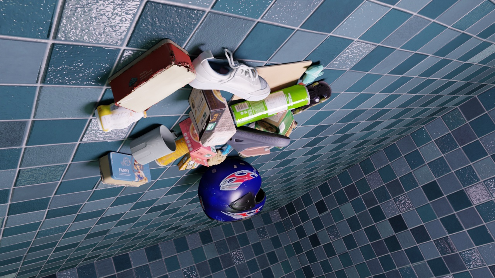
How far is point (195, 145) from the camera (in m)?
1.04
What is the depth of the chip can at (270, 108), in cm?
105.8
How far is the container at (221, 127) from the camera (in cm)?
99.3
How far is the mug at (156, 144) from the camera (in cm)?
103.4
